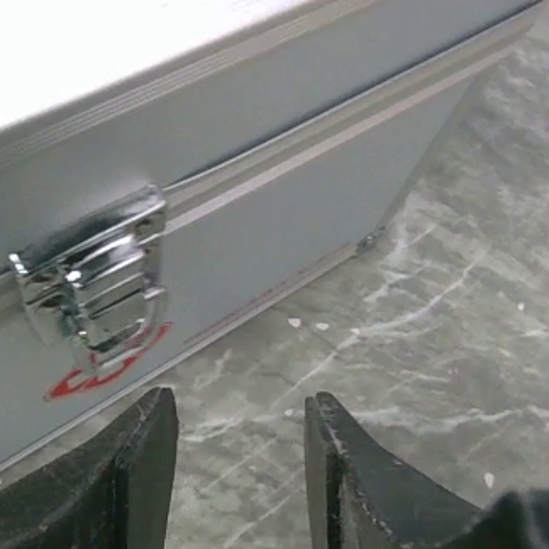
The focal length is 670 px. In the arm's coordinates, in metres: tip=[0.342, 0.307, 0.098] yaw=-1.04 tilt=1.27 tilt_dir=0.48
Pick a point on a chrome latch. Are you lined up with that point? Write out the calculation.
Chrome latch: at (92, 293)
Spot straight below the gripper: (217, 469)
Offset right in the picture: about -0.033 m
Offset up in the picture: about 0.011 m
Picture right, in the arm's axes = (cos(yaw), sin(yaw)) = (cos(-1.04), sin(-1.04)) = (0.506, -0.862)
Picture up, in the arm's axes = (-sin(yaw), cos(yaw)) = (0.862, 0.506)
Move = offset right * picture right + offset up * picture up = -0.033 * (0.506, -0.862) + 0.011 * (0.862, 0.506) = (-0.007, 0.034) m
New position = tip + move = (0.342, 0.307) + (-0.007, 0.034) = (0.335, 0.341) m
Distance to move = sqrt((-0.007)^2 + 0.034^2) = 0.035 m
Lined up (within 0.02 m)? 0.035 >= 0.02, so no
